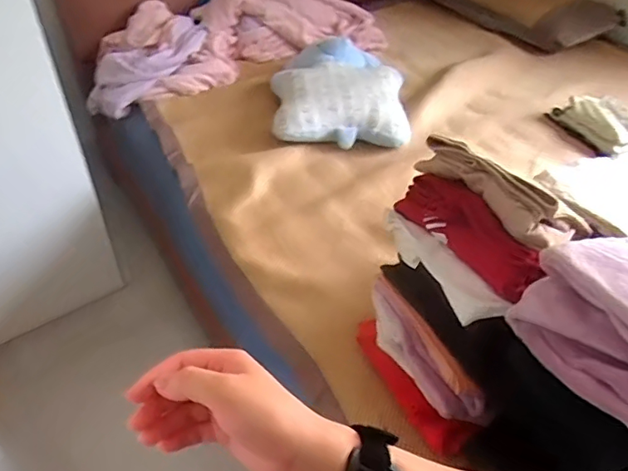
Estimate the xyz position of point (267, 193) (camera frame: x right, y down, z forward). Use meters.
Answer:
(-0.112, -0.102, 1.255)

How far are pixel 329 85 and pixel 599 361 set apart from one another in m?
1.10

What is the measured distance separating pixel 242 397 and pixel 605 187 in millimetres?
1444

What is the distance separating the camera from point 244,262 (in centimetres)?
110.6

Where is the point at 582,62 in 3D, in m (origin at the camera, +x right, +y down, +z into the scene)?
(0.856, -0.551, 1.701)

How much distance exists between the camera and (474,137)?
4.757 ft

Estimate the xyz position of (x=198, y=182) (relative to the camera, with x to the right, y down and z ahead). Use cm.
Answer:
(-28.5, -13.1, 127.4)

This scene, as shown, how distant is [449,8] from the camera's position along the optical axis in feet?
6.43

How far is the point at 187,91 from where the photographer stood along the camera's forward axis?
5.041 ft

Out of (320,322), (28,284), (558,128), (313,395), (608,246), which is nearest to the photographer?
(608,246)

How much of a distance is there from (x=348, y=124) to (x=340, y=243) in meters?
0.40

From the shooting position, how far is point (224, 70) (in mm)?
1583

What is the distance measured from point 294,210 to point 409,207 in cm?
43.0

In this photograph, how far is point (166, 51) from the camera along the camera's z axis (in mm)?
1562

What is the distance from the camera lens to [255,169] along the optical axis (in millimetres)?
1303

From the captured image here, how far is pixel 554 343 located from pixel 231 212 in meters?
0.79

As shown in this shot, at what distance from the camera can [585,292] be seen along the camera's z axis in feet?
1.85

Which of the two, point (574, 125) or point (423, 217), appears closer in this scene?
point (423, 217)

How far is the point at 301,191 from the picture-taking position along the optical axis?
1291 mm

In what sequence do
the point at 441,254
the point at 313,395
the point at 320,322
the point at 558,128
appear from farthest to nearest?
1. the point at 558,128
2. the point at 320,322
3. the point at 313,395
4. the point at 441,254

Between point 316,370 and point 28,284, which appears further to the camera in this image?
point 28,284

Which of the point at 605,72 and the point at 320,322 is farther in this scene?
the point at 605,72

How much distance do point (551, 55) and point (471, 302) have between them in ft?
4.50
